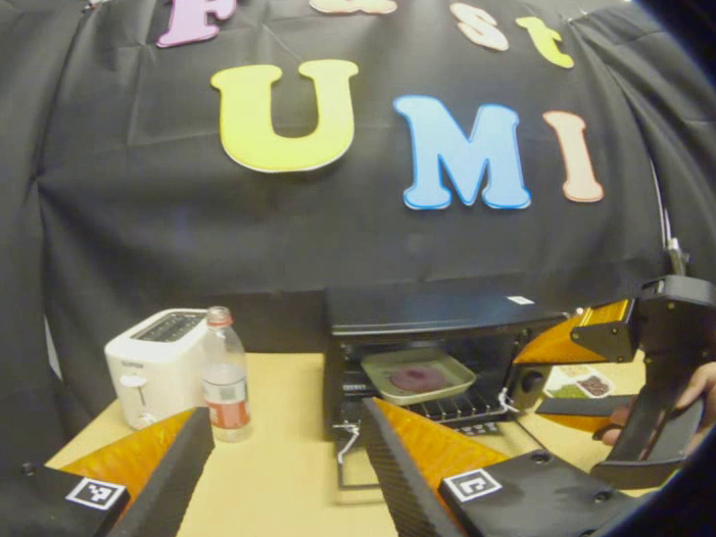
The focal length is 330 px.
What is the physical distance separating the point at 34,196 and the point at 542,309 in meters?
1.180

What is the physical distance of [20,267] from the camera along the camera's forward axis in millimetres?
472

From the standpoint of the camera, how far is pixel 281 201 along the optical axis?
71.8 centimetres

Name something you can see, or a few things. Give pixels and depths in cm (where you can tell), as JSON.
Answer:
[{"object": "divided dish", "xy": [581, 384]}, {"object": "wooden table", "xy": [275, 511]}, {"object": "electric oven", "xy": [436, 352], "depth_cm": 59.8}]

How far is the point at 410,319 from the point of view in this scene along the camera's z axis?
44.0 cm

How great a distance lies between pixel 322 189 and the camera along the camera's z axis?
28.76 inches

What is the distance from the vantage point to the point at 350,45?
70.8cm

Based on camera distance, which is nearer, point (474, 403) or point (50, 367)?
point (474, 403)

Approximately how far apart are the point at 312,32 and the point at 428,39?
0.348 metres

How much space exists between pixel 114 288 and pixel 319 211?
0.572 m

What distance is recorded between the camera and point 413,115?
74.2 centimetres

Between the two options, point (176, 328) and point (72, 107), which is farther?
point (72, 107)

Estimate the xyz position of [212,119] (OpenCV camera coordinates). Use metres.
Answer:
(-0.329, -0.413, 0.656)

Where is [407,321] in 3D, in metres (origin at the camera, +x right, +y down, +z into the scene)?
(0.068, 0.079, 0.434)

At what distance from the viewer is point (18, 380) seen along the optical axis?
0.409 m

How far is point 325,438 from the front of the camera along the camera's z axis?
0.450 m

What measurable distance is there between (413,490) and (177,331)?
48.5 centimetres
